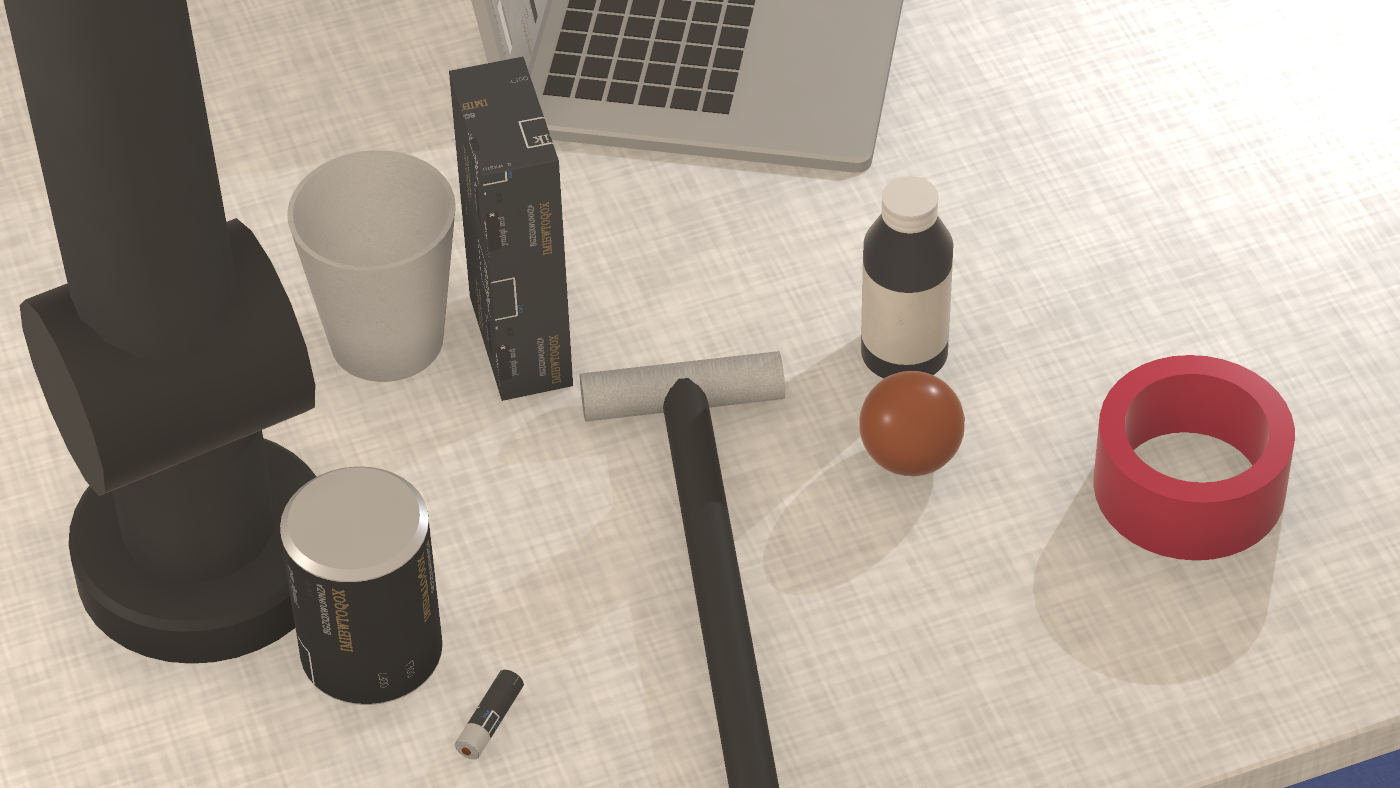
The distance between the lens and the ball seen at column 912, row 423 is 1.96m.
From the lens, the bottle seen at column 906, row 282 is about 1.99m away.
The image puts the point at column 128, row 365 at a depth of 1.79m.
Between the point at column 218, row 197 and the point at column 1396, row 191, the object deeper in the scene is the point at column 1396, row 191.
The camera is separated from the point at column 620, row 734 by 1.89m.
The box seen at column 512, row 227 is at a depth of 1.94m.
